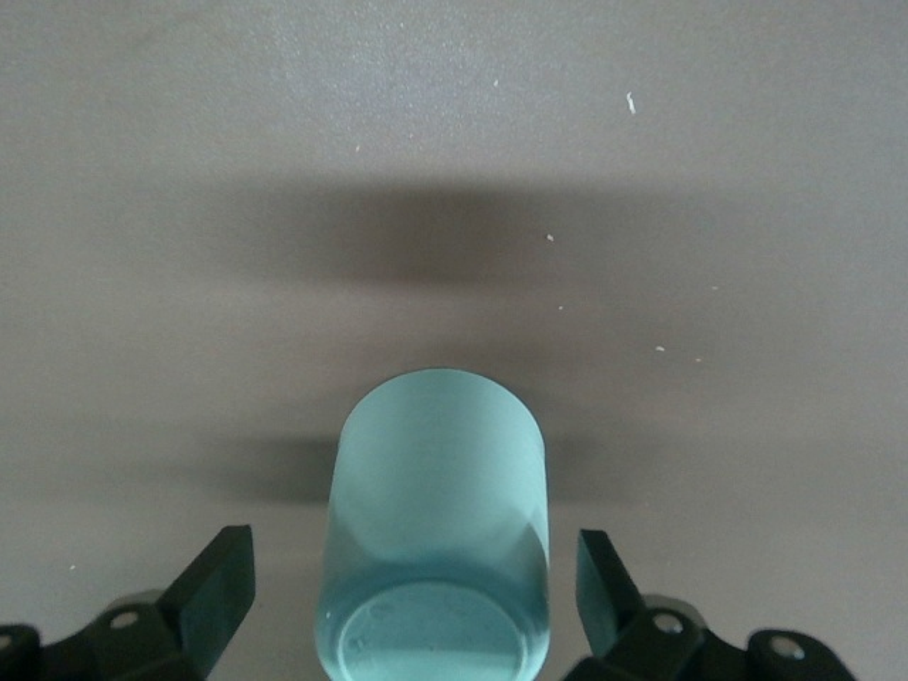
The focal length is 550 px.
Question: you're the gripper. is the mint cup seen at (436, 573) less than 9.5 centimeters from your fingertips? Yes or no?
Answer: Yes.

